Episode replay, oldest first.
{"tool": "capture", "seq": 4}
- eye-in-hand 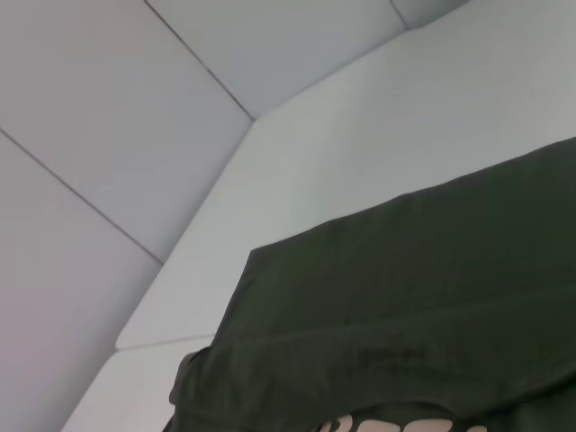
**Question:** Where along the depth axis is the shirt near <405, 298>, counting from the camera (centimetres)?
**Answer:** 47.0

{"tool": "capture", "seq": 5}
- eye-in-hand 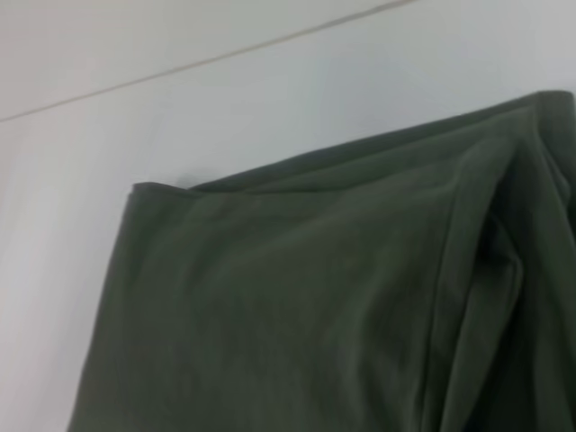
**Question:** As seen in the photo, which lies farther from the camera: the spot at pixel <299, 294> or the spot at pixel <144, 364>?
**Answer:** spot at pixel <144, 364>

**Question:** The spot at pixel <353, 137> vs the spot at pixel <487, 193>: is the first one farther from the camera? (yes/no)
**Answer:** yes

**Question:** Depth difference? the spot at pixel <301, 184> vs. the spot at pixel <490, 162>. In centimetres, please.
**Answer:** 6.3

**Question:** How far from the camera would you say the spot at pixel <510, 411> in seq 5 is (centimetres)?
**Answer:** 21.4

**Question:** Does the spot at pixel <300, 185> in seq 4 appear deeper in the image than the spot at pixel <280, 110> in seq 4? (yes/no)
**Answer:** no

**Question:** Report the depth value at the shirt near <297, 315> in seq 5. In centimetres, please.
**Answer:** 28.3

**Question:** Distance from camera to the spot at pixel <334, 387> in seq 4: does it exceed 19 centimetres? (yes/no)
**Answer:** yes

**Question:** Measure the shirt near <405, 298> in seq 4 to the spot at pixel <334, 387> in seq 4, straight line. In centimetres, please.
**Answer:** 9.6

